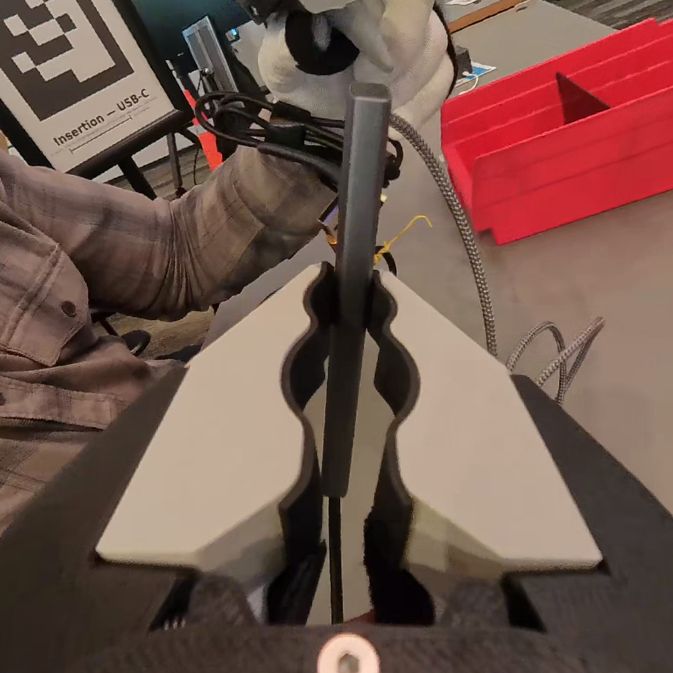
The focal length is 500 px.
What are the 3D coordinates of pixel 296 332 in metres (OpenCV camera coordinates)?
(-0.008, -0.001, 0.104)

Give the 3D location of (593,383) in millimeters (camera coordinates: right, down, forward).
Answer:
(176, 32, 341)

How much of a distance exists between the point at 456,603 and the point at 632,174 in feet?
1.66

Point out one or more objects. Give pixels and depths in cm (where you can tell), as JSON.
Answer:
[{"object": "dark grey hub", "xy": [358, 190], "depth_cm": 11.4}, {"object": "red bin", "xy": [625, 112], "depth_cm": 41.1}, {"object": "cable", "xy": [459, 222]}]

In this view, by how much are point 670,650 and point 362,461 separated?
1.054ft

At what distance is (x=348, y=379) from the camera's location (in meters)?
0.14

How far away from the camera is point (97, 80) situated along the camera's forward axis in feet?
2.32

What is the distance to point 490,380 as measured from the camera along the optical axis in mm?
92

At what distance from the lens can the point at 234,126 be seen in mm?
442

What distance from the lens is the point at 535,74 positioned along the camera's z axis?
1.906ft

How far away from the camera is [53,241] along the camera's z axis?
44.4cm

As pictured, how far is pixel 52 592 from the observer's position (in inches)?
2.40

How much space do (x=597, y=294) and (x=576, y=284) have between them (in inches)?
0.86

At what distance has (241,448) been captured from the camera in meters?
0.08

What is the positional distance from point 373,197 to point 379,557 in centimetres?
24.4
